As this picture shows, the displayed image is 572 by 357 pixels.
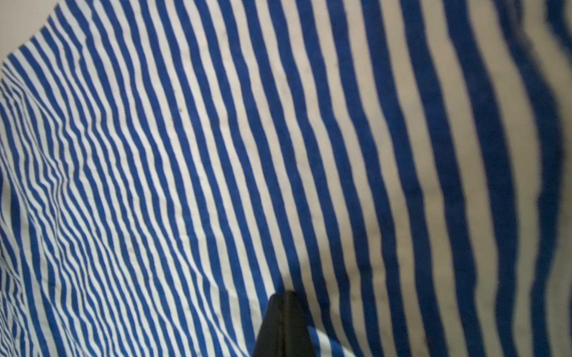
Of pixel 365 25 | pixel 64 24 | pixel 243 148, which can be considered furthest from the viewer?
pixel 64 24

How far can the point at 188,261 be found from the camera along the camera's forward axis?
0.379ft

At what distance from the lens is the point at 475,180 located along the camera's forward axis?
0.217 feet

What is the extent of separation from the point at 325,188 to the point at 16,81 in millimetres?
202

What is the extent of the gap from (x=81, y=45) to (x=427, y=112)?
157 mm

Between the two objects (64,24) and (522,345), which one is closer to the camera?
(522,345)

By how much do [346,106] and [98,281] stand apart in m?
0.179

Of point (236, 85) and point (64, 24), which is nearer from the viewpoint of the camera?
point (236, 85)

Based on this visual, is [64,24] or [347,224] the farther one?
[64,24]

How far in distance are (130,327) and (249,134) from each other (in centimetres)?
14.3

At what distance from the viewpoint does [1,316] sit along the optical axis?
0.227m

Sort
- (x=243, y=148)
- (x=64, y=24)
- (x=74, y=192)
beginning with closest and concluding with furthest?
1. (x=243, y=148)
2. (x=64, y=24)
3. (x=74, y=192)

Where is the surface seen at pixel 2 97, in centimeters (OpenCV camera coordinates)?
(-19.1, -5.1, 15.3)

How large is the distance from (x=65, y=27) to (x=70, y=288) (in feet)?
0.520

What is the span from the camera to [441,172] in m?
0.069

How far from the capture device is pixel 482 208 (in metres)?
0.067

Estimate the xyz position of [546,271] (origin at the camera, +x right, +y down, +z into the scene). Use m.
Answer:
(0.069, 0.023, 0.065)

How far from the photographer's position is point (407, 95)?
0.068 meters

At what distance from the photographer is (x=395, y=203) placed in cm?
7.5

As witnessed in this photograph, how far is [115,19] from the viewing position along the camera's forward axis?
0.336 feet

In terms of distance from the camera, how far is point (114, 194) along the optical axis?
127 millimetres

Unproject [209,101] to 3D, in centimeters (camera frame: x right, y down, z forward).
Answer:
(-3.1, -2.9, 9.3)

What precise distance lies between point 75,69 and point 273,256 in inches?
5.34
